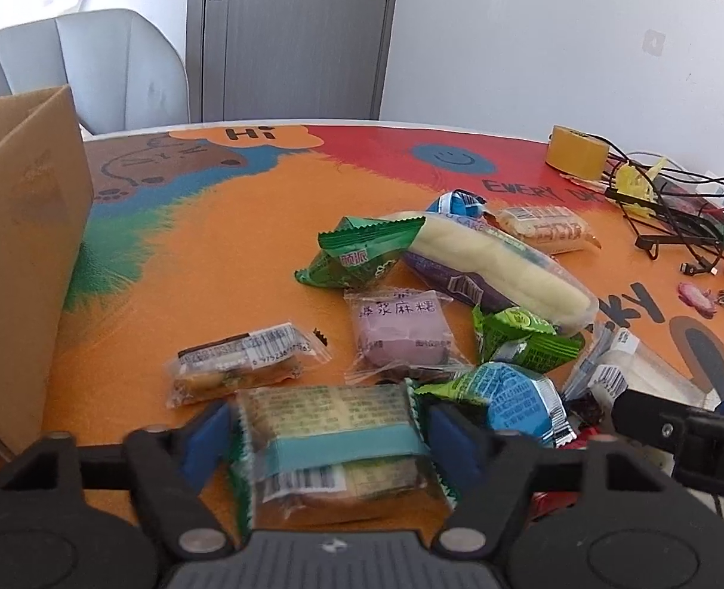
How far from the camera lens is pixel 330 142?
42.9 centimetres

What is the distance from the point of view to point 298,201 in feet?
1.014

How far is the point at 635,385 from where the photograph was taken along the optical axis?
16.4cm

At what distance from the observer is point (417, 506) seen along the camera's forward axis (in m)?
0.131

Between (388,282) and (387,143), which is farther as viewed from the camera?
(387,143)

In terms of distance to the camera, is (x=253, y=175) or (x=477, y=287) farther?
(x=253, y=175)

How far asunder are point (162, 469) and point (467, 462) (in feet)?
0.239

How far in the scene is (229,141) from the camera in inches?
15.74

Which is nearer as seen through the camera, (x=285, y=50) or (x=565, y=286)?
(x=565, y=286)

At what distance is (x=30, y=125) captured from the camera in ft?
0.429

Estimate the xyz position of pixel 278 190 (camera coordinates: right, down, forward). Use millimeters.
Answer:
(-62, -78, 322)

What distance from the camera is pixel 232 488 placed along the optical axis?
0.128 meters

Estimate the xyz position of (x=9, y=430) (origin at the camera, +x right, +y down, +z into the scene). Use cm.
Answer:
(-10.1, 3.9, 9.4)

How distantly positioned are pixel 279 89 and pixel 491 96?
0.929 m

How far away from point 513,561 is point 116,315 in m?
0.196

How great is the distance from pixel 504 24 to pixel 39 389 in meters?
1.330

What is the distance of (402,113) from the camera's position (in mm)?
1694

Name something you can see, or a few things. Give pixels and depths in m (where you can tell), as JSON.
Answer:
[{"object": "green packet", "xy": [364, 251], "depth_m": 0.203}, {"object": "pink mochi", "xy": [400, 332], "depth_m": 0.176}, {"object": "long cream roll", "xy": [499, 263], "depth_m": 0.214}, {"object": "blue packet", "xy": [514, 401], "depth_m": 0.144}, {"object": "barcode packet", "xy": [245, 365], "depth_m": 0.155}, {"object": "teal band", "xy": [338, 442]}]
